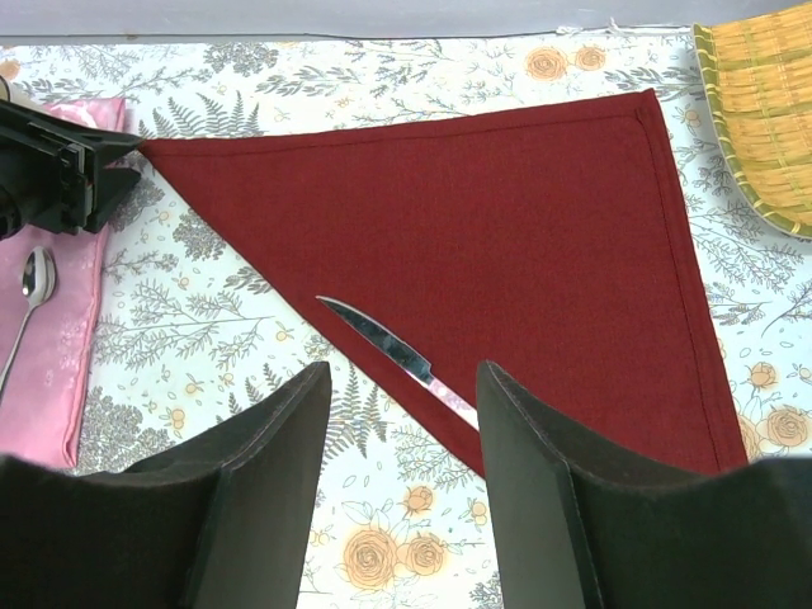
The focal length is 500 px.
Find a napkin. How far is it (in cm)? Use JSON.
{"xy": [514, 237], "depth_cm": 41.8}
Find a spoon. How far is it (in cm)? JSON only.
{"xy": [41, 269], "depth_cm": 44.5}
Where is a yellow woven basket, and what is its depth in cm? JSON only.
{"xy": [754, 60], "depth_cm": 41.2}
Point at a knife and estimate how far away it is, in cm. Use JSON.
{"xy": [376, 333], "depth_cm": 40.8}
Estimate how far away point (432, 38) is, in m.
0.491
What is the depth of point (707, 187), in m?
0.412
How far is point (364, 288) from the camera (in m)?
0.421
